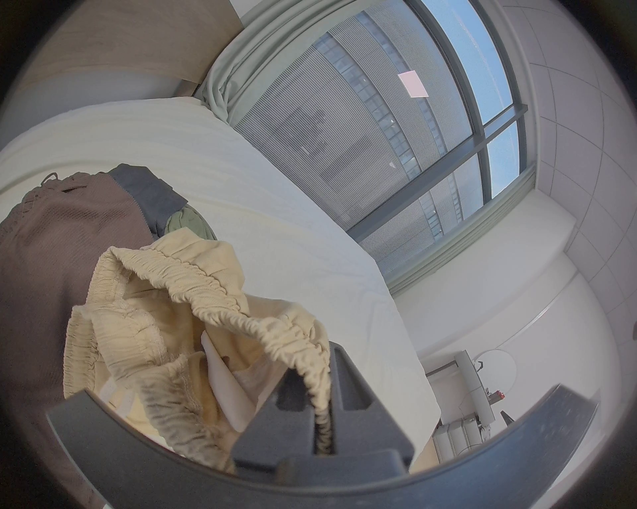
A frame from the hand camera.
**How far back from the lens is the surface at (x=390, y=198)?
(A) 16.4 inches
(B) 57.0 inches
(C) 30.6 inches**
B

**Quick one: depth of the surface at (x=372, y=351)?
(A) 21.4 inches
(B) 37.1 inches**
A

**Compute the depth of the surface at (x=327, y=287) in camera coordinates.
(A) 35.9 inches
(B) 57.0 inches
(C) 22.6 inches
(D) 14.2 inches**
C

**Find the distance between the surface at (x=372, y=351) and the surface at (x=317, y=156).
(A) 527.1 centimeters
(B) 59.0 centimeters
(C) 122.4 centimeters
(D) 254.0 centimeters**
C

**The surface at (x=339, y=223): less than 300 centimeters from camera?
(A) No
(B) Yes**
B

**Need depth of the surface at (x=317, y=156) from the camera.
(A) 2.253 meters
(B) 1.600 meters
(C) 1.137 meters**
C

